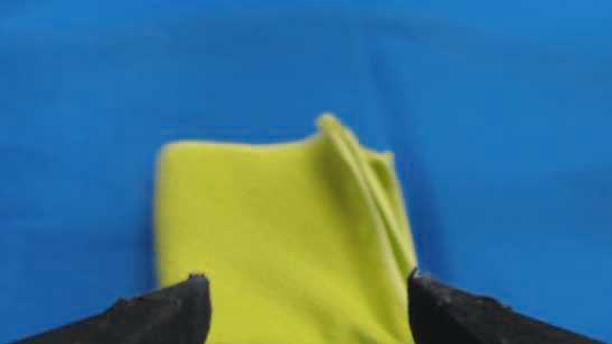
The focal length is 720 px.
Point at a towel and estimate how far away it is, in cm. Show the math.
Position in the image: (277, 253)
Edge pixels: (156, 271), (410, 235)
Apparent size = √((410 − 156)² + (271 − 235)²) = 257 px
Actual size ≈ 13.6 cm
Depth = focal length × actual size / apparent size = 720 × 13.6 / 257 = 38.1 cm
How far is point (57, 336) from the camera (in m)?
0.10
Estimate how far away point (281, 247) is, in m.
0.38
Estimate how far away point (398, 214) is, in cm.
39.3
